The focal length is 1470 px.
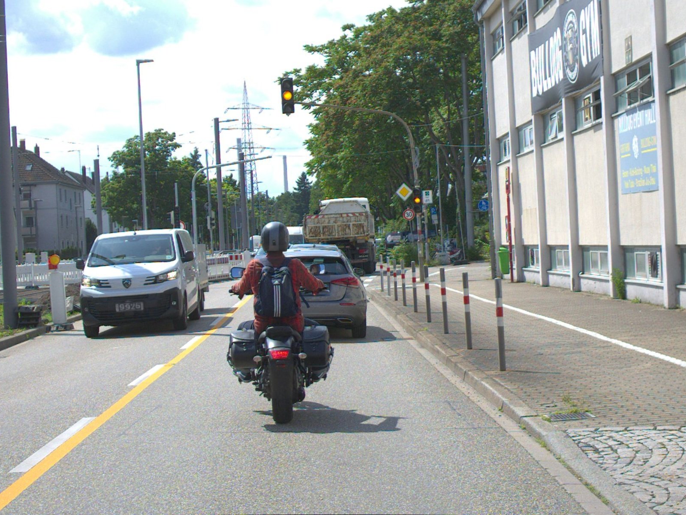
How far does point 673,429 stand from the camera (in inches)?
414

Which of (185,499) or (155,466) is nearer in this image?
(185,499)

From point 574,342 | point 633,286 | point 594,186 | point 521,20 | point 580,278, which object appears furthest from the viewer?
point 521,20

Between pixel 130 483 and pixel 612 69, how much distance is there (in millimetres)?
20440

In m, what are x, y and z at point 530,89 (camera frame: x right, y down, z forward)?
(5.08, -4.51, 39.93)

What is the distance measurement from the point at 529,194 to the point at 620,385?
27570mm

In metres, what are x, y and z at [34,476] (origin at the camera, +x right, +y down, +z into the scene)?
(-2.00, 1.41, 9.50)

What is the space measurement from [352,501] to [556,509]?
1183 mm

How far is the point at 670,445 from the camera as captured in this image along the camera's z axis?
393 inches

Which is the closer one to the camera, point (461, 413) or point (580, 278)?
point (461, 413)

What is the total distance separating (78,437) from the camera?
11404 mm

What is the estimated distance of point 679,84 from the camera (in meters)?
23.6

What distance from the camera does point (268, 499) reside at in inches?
338

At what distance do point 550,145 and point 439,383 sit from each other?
21.7 m

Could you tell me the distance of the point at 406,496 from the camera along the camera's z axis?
875cm

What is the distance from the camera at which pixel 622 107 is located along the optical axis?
27.9m

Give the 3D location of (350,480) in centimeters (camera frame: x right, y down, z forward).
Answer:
(4, 139, 926)

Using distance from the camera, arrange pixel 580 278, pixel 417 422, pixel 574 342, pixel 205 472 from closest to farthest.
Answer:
pixel 205 472, pixel 417 422, pixel 574 342, pixel 580 278

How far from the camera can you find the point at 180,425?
12104mm

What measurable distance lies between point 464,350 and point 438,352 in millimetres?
1593

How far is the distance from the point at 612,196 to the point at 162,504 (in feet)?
72.8

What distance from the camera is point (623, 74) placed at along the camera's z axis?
2779 centimetres

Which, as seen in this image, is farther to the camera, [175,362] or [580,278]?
[580,278]
